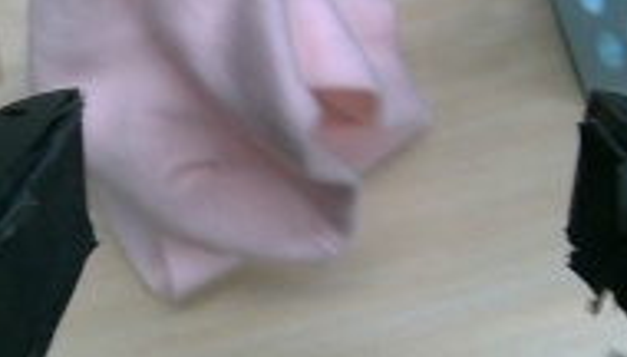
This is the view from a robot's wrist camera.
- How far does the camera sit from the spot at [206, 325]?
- Approximately 0.193 m.
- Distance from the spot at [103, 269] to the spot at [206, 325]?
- Approximately 0.031 m.
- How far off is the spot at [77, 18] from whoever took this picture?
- Approximately 0.166 m.
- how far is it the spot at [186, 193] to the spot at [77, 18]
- Approximately 0.051 m.
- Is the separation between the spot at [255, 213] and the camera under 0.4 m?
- Yes.
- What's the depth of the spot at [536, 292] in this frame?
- Approximately 0.205 m.
